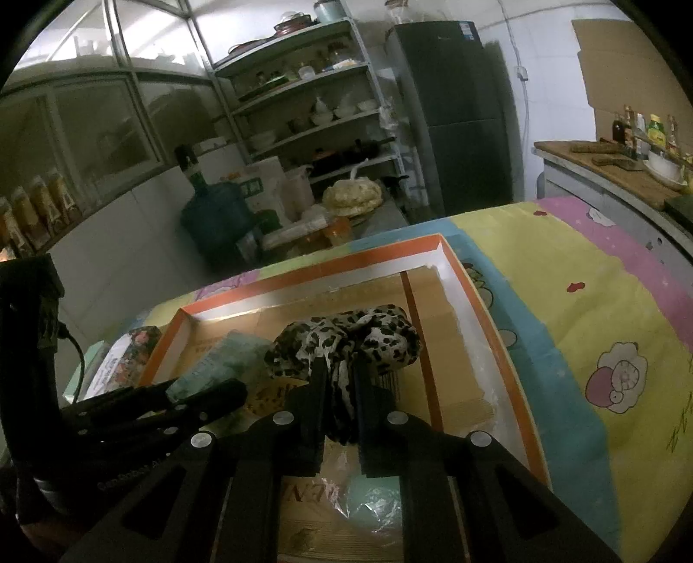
Question: From the camera's viewpoint, is the point at (170, 211) closer in than the point at (474, 127)?
Answer: Yes

Question: From the camera's viewpoint, is the point at (278, 76) closer in than the point at (189, 299)?
Answer: No

Question: In this picture, how far from the camera is the point at (360, 161)? Report lengths in m. Number only.
Answer: 1.67

Question: Where along the depth axis is the point at (443, 187), counting from the camera? Report lengths in m. Number only.
Answer: 1.57

Question: Estimate the camera's range to the point at (346, 85). Report lengths in m. Number only.
Answer: 1.48

Question: Compute the norm of the vector from the point at (278, 76) to the point at (474, 127). Report lengths in m. Number only.
Answer: 1.43

